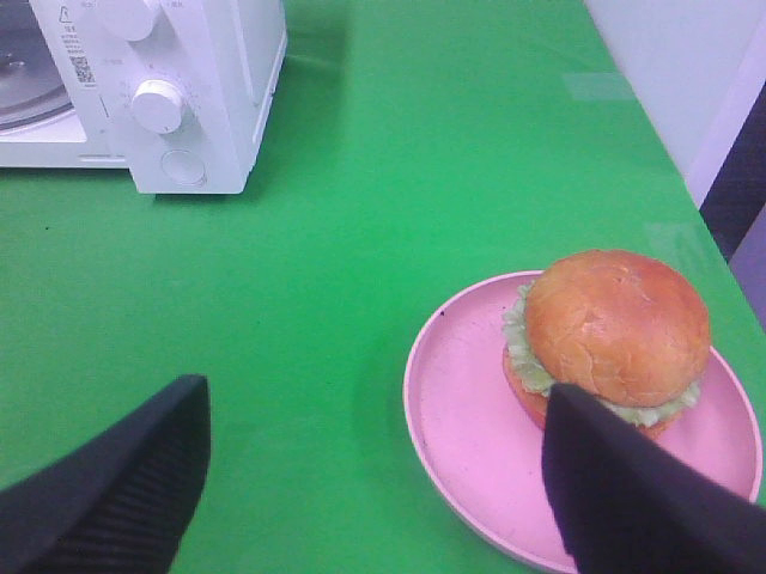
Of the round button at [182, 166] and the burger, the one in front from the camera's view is the burger.
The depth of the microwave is 0.434 m.
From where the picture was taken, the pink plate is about 0.373 m away.
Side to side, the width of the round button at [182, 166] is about 0.033 m.
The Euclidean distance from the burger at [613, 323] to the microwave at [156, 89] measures 0.345 m.
